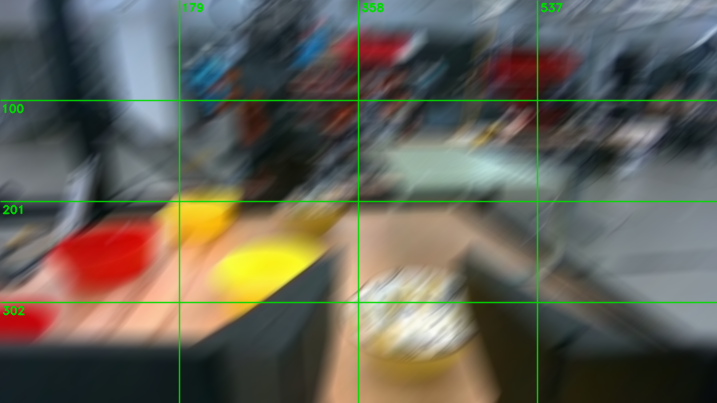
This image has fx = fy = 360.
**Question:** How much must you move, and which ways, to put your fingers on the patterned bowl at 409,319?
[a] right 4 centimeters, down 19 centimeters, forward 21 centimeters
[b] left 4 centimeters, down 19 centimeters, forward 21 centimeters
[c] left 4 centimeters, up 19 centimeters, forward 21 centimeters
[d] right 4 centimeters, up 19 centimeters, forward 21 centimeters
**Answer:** [a]

